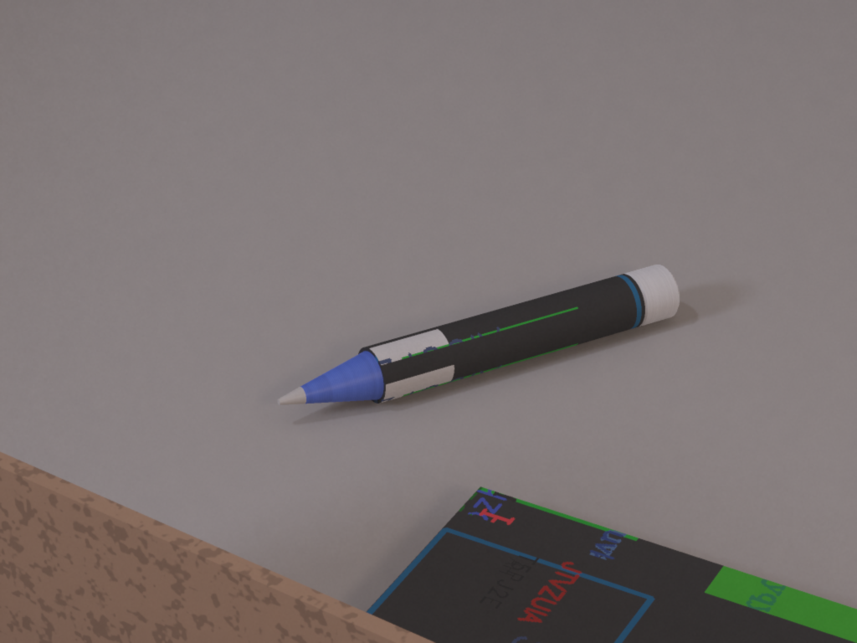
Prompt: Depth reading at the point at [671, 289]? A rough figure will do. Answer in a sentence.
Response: Seen from the camera, the point at [671, 289] lies at a depth of 817 mm.

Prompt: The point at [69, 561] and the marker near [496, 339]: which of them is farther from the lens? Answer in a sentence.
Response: Measured from the camera, the farther of the point at [69, 561] and the marker near [496, 339] is the marker near [496, 339].

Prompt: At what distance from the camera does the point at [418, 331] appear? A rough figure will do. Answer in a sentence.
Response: The depth of the point at [418, 331] is 785 mm.

